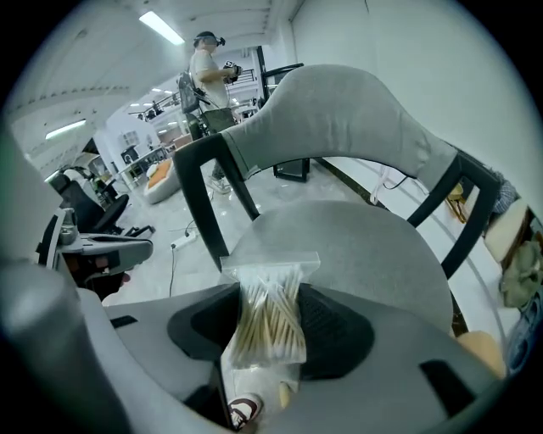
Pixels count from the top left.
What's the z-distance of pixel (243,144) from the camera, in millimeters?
approx. 237 millimeters
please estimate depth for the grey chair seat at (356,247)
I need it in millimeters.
approx. 201 millimeters
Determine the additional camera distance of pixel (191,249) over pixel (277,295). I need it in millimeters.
approx. 719 millimeters
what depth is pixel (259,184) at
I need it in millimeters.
approx. 1345 millimeters
